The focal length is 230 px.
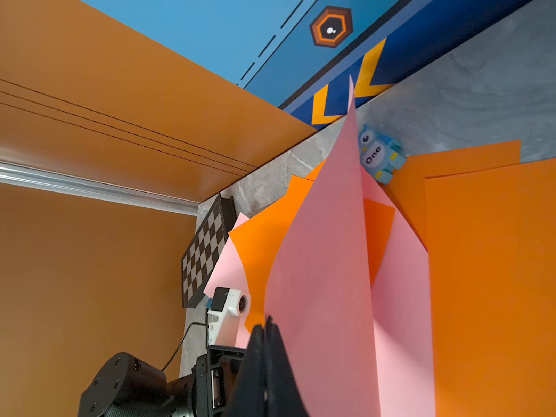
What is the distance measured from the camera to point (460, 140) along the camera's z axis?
0.24 metres

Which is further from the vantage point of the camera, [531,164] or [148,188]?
[148,188]

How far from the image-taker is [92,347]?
2.116 ft

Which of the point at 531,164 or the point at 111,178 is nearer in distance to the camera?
the point at 531,164

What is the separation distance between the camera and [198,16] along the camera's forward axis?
247 mm

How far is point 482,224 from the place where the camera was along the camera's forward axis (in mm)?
220

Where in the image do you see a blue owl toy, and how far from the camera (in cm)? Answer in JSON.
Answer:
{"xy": [378, 155], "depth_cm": 29.2}

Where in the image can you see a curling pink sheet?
[322, 259]

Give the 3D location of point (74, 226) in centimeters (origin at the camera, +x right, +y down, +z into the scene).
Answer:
(-60.8, 5.0, 66.4)

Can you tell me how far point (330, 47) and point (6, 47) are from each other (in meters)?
0.41

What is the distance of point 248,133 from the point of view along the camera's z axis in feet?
1.48

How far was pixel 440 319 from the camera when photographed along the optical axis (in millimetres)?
232

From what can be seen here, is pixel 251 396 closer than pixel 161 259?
Yes

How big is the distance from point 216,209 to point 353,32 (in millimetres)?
468

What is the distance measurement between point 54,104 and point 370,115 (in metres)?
0.51

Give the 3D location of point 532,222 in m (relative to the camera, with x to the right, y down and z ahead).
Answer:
(0.201, 0.010, 0.197)

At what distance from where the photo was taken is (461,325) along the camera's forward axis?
0.721 feet

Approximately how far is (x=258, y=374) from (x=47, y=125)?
1.972 ft

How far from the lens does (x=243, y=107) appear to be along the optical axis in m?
0.38
